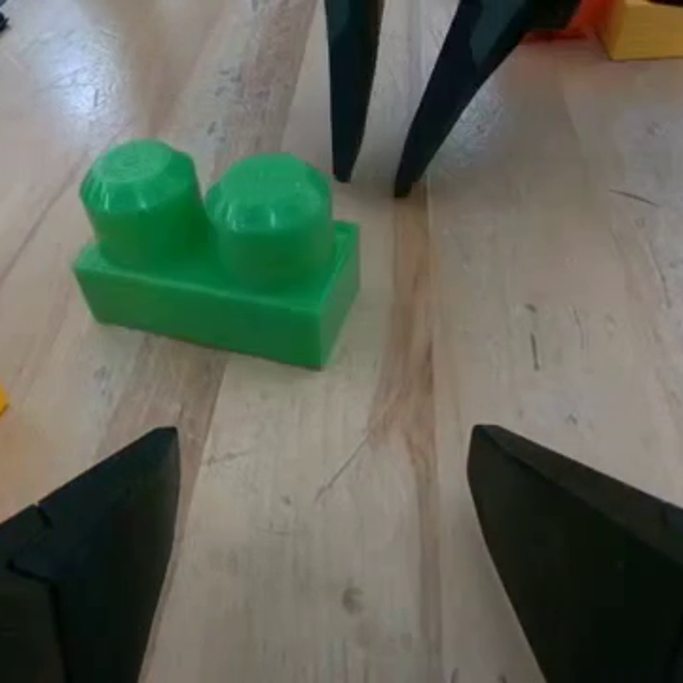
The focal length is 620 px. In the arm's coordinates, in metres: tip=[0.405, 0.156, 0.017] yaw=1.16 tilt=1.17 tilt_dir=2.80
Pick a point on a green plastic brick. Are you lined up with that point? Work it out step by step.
Green plastic brick: at (224, 272)
Going straight down, the gripper lands at: (329, 494)
Error right in the picture ≈ -0.018 m
Error up in the picture ≈ 0.043 m
Picture right, in the arm's axes = (cos(yaw), sin(yaw)) = (cos(1.16), sin(1.16)) = (0.399, 0.917)
Picture up, in the arm's axes = (-sin(yaw), cos(yaw)) = (-0.917, 0.399)
Move = error right × picture right + error up × picture up = -0.018 × (0.399, 0.917) + 0.043 × (-0.917, 0.399) = (-0.047, 0.001) m
Goal = tip + move = (0.405, 0.156) + (-0.047, 0.001) = (0.358, 0.157) m
Distance to move = √((-0.047)² + 0.001²) = 0.047 m
Lined up (within 0.02 m)? 0.047 ≥ 0.02, so no
